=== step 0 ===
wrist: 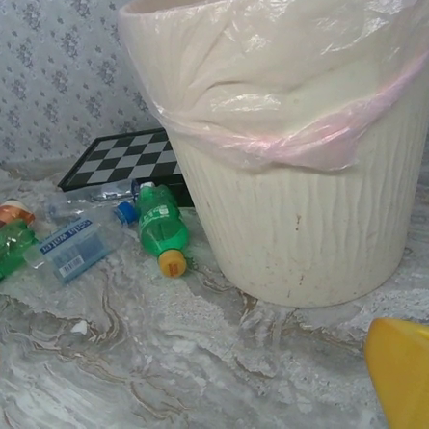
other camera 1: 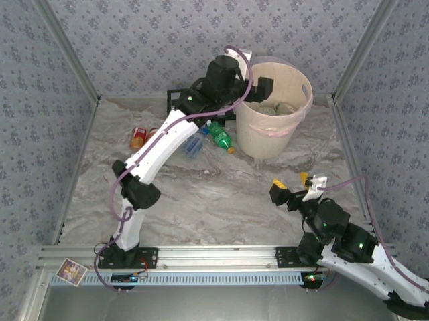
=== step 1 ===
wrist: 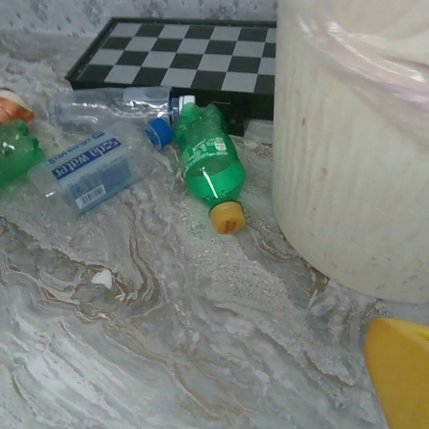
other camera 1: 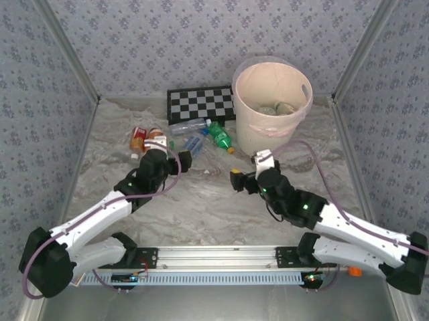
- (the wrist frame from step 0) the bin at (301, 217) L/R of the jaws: right
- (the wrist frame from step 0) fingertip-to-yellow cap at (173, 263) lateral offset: 4 mm left
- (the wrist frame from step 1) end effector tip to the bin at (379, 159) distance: 170 mm
